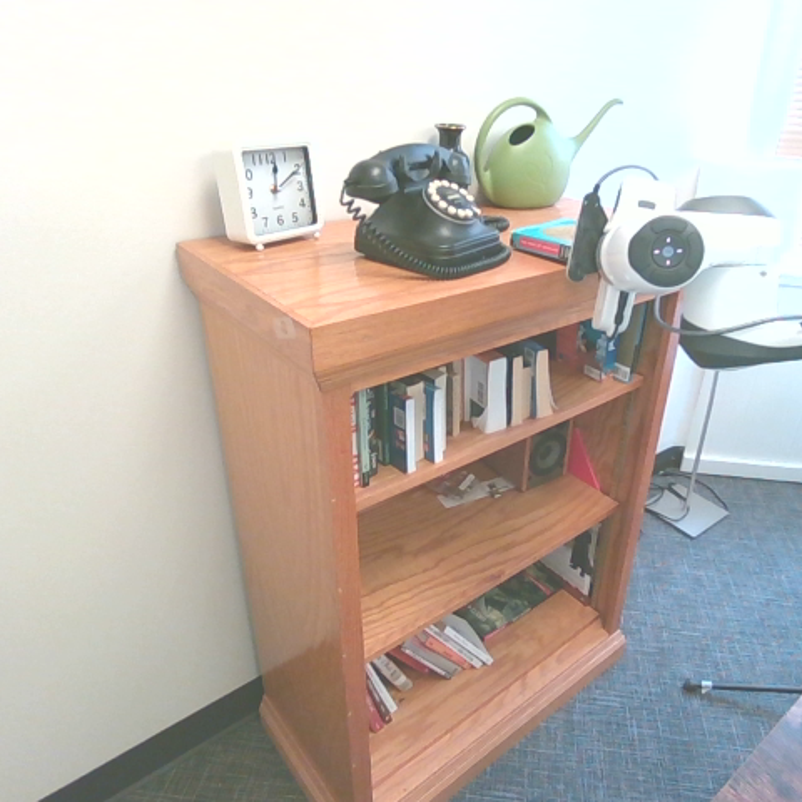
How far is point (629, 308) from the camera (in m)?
0.83
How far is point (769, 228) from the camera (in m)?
0.67
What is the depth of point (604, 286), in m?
0.86
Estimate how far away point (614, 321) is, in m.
0.82
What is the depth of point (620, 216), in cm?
77.5
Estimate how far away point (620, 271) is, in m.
0.69
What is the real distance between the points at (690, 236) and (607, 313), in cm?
20.3
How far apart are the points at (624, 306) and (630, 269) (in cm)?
15.2
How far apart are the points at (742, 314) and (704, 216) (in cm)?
10.9
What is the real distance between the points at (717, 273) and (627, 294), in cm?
14.2
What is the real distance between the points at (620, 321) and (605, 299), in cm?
3.7
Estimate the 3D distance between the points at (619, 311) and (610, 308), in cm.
1.8
